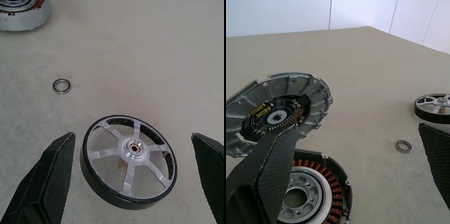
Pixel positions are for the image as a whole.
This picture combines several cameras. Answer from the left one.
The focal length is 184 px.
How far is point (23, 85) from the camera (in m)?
0.190
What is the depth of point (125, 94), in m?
0.202
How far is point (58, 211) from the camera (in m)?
0.073
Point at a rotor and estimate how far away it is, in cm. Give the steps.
Location: (128, 161)
Opposite edges: (96, 121), (156, 201)
Size in pixels = sqrt((156 - 96)^2 + (201 - 121)^2) = 100 px
Physical size ≈ 6.9 cm
Distance from the camera = focal length * physical size / size in pixels = 184 * 6.9 / 100 = 12.7 cm
